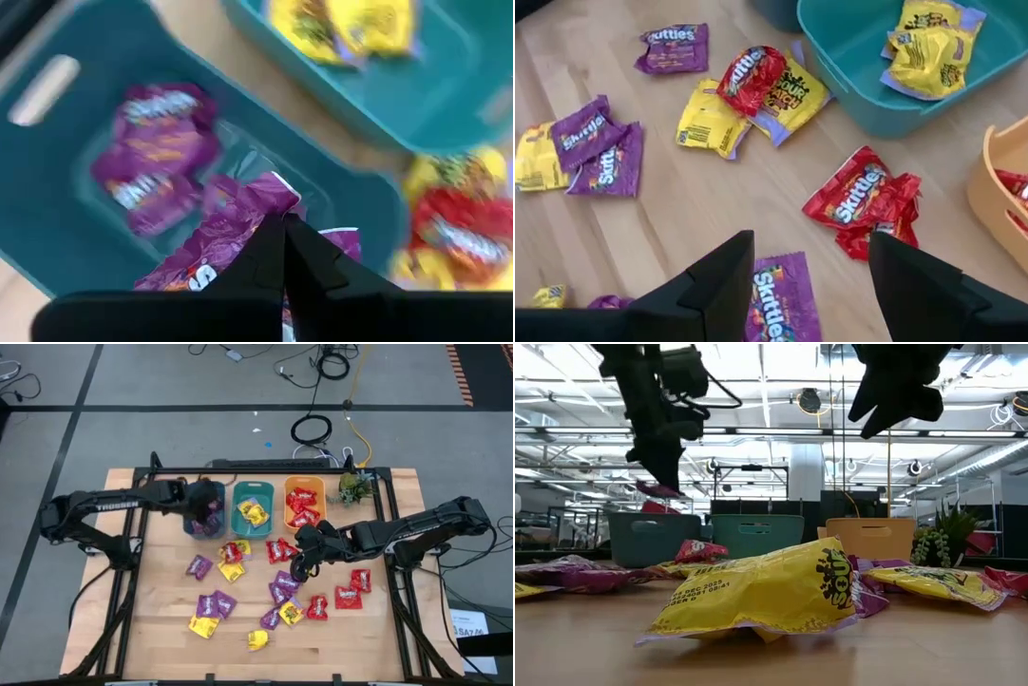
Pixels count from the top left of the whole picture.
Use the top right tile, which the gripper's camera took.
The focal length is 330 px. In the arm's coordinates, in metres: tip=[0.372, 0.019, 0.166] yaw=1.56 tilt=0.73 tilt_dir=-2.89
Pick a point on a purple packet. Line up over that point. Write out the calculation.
Purple packet: at (781, 303)
Going straight down, the gripper lands at: (841, 276)
Error right in the image ≈ -0.048 m
Error up in the image ≈ -0.020 m
Image right, in the arm's axes = (cos(yaw), sin(yaw)) = (cos(1.56), sin(1.56)) = (0.011, 1.000)
Image up, in the arm's axes = (-sin(yaw), cos(yaw)) = (-1.000, 0.011)
Move = error right * image right + error up * image up = -0.048 * (0.011, 1.000) + (-0.020) * (-1.000, 0.011) = (0.019, -0.048) m
New position = tip + move = (0.372, 0.019) + (0.019, -0.048) = (0.391, -0.029) m
Length of the move = sqrt(0.019^2 + (-0.048)^2) = 0.052 m
Already lined up (within 0.02 m)? 0.052 >= 0.02, so no
